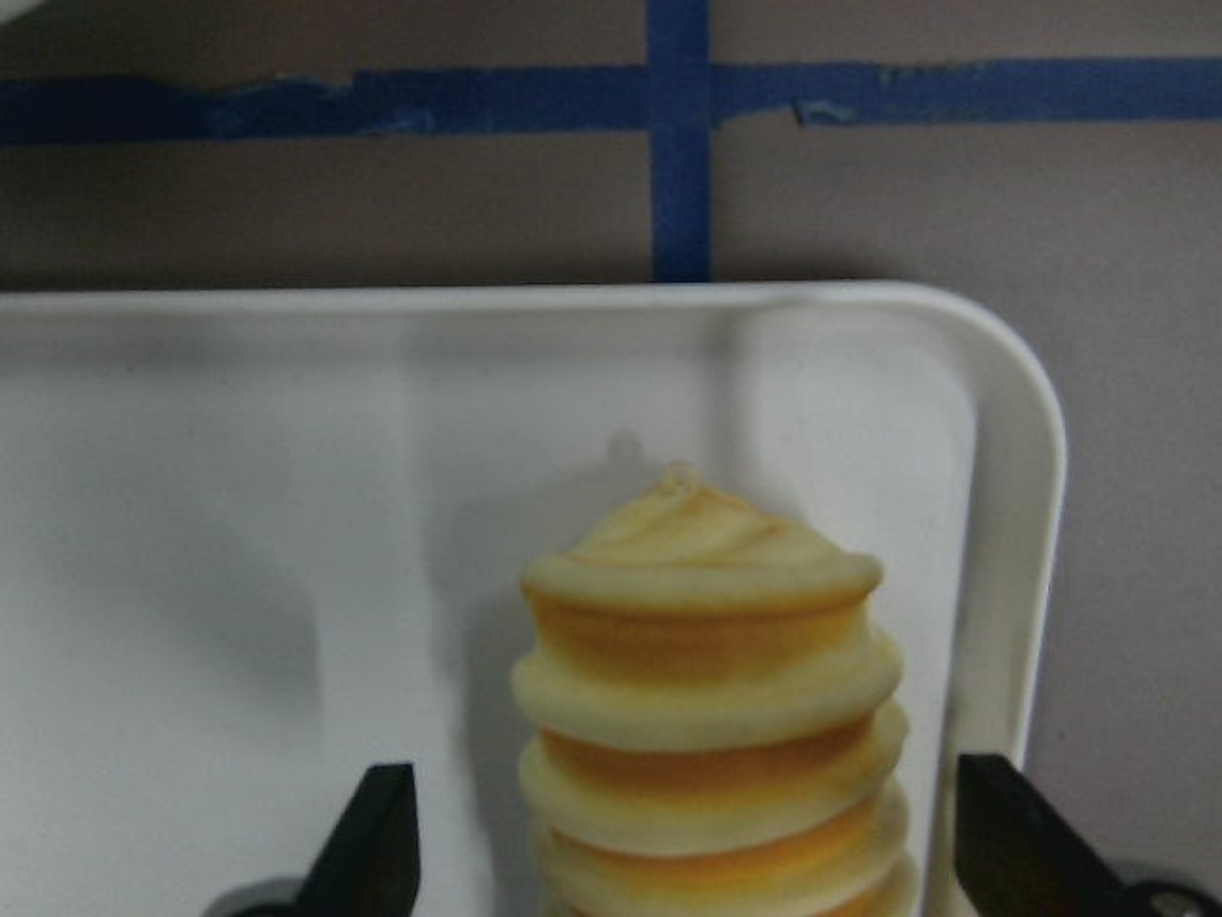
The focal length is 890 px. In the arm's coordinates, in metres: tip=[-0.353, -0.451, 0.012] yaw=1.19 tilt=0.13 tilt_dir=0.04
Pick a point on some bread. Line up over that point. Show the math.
Bread: pixel (699, 726)
Going straight down, the gripper lands at: (680, 778)
Error right in the picture ≈ 0.000 m
Error up in the picture ≈ 0.027 m
Picture right, in the arm's axes = (cos(yaw), sin(yaw)) = (cos(1.19), sin(1.19)) = (0.372, 0.928)
Picture up, in the arm's axes = (-sin(yaw), cos(yaw)) = (-0.928, 0.372)
Move = error right · picture right + error up · picture up = 0.000 · (0.372, 0.928) + 0.027 · (-0.928, 0.372) = (-0.025, 0.010) m
Target = tip + move = (-0.353, -0.451) + (-0.025, 0.010) = (-0.378, -0.441) m
Length of the move = √((-0.025)² + 0.010²) = 0.027 m
Lined up already (within 0.02 m)? 0.027 ≥ 0.02, so no
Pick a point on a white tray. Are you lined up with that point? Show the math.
White tray: pixel (230, 480)
Going straight down, the gripper lands at: (680, 778)
Error right in the picture ≈ -0.078 m
Error up in the picture ≈ 0.055 m
Picture right, in the arm's axes = (cos(yaw), sin(yaw)) = (cos(1.19), sin(1.19)) = (0.372, 0.928)
Picture up, in the arm's axes = (-sin(yaw), cos(yaw)) = (-0.928, 0.372)
Move = error right · picture right + error up · picture up = -0.078 · (0.372, 0.928) + 0.055 · (-0.928, 0.372) = (-0.080, -0.052) m
Target = tip + move = (-0.353, -0.451) + (-0.080, -0.052) = (-0.433, -0.503) m
Length of the move = √((-0.080)² + (-0.052)²) = 0.095 m
Lined up (within 0.02 m)? 0.095 ≥ 0.02, so no
